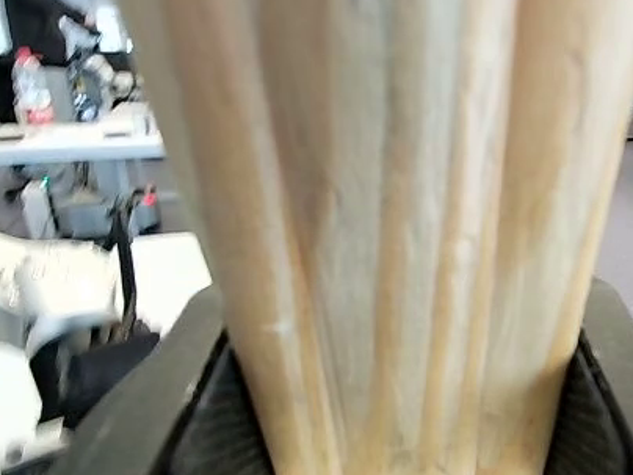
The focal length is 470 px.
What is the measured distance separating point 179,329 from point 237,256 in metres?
0.02

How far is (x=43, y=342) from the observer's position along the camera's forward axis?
286 mm

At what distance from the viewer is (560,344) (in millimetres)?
58

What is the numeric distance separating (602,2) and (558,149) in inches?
0.59

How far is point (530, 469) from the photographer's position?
0.07m

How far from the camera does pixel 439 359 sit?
6.0cm

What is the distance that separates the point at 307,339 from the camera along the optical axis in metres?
0.06

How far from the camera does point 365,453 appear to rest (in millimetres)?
68

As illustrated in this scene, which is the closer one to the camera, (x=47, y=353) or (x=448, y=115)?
(x=448, y=115)

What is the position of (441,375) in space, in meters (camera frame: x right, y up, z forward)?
(0.016, -0.018, 0.061)

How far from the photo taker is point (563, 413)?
0.06 meters

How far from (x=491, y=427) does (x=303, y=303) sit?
32 mm

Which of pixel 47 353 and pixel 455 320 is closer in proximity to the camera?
pixel 455 320

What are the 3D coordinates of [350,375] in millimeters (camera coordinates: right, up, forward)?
(5, -18, 63)

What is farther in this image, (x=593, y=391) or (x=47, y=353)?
(x=47, y=353)

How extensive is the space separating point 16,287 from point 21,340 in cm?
3.0

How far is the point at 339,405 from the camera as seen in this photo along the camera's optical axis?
6.5 centimetres

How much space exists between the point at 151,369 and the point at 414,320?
0.03 metres

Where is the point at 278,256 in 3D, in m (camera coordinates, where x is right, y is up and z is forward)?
(-0.004, -0.002, 0.058)

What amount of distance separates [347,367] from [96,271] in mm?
287

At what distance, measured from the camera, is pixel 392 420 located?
0.07 meters
